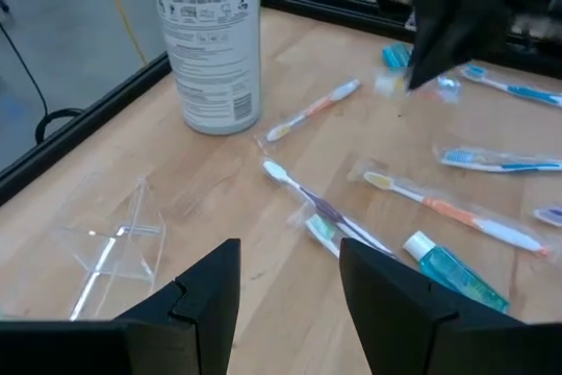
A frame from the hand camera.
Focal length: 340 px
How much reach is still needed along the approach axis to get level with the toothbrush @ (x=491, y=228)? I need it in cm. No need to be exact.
Roughly 20 centimetres.

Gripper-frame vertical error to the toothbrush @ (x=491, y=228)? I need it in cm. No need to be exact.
Shift 9 centimetres down.

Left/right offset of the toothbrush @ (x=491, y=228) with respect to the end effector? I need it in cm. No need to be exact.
Roughly 22 centimetres right.

